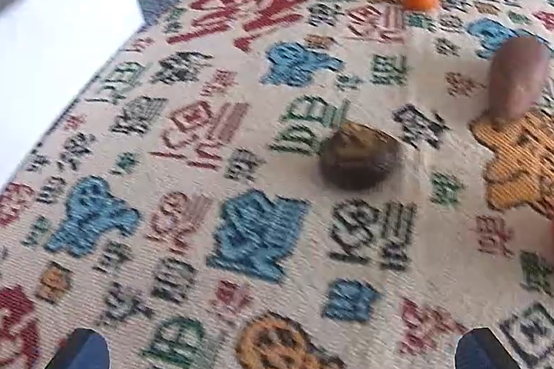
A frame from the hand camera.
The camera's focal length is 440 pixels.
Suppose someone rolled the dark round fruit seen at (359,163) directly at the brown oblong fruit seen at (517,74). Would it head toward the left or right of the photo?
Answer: Right
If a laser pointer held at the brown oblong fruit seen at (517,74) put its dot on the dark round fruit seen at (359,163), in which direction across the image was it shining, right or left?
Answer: Left
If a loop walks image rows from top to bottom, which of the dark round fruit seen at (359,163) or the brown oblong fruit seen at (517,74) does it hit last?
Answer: The dark round fruit
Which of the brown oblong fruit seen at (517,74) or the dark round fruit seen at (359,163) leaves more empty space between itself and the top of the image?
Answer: The dark round fruit
